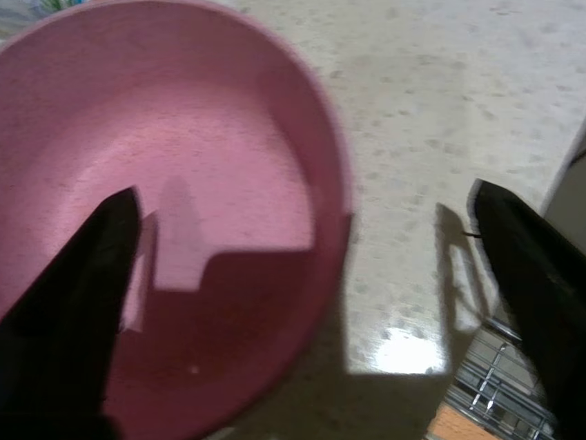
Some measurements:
(1) How far is pixel column 52, row 9 to the bowl at column 195, row 167?
Solution: The direct distance between pixel column 52, row 9 and the bowl at column 195, row 167 works out to 9.1 centimeters.
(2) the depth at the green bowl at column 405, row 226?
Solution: The camera can't see the green bowl from here.
(3) What distance is pixel column 166, row 276 from the camera at?
Solution: The camera sees pixel column 166, row 276 at a depth of 16.1 centimeters.
(4) Please give distance of pixel column 343, row 104 from pixel column 182, row 260.
Solution: The direct distance between pixel column 343, row 104 and pixel column 182, row 260 works out to 8.8 centimeters.
